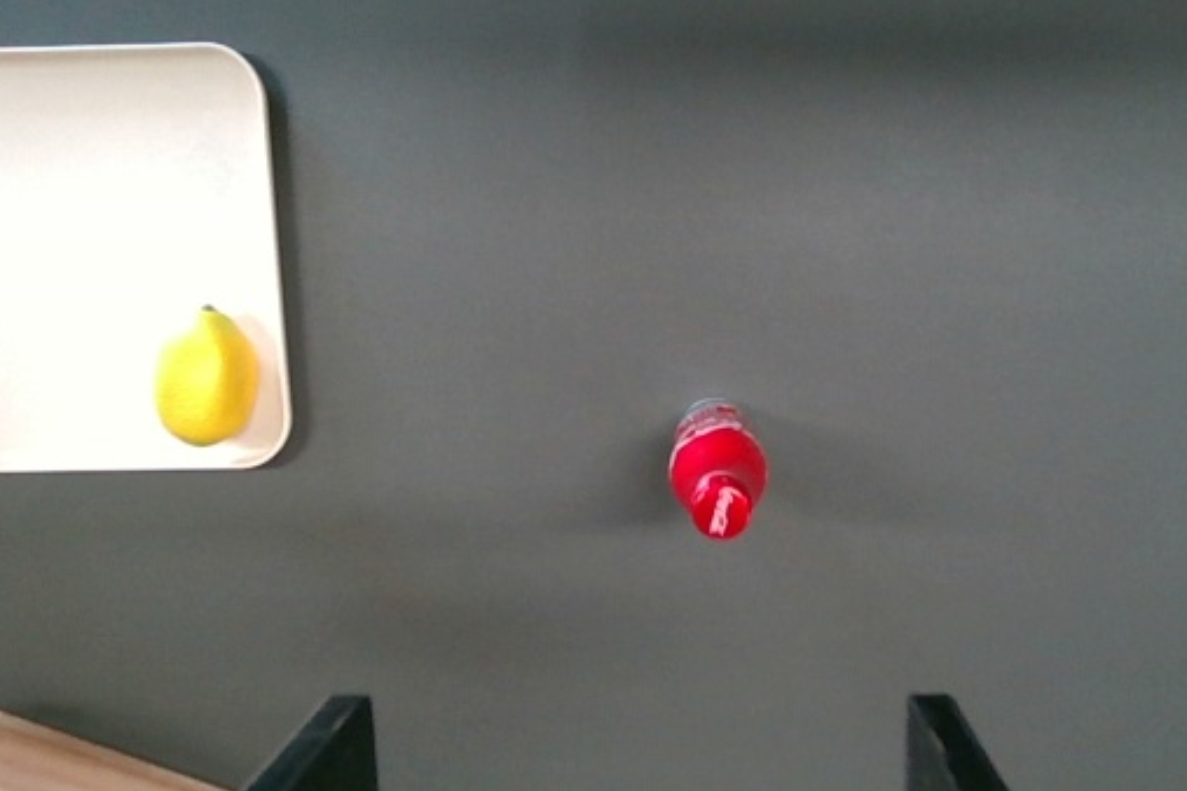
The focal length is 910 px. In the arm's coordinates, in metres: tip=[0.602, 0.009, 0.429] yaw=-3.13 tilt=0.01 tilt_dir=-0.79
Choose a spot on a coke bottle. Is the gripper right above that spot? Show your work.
Coke bottle: at (717, 473)
Spot straight below the gripper: (682, 404)
Offset right in the picture ≈ 0.020 m
Offset up in the picture ≈ -0.011 m
Picture right, in the arm's axes = (cos(yaw), sin(yaw)) = (cos(-3.13), sin(-3.13)) = (-1.000, -0.012)
Picture up, in the arm's axes = (-sin(yaw), cos(yaw)) = (0.012, -1.000)
Move = offset right × picture right + offset up × picture up = 0.020 × (-1.000, -0.012) + (-0.011) × (0.012, -1.000) = (-0.020, 0.011) m
Target = tip + move = (0.602, 0.009) + (-0.020, 0.011) = (0.582, 0.020) m
Length of the move = √((-0.020)² + 0.011²) = 0.023 m
Lined up (within 0.02 m)? 0.023 ≥ 0.02, so no
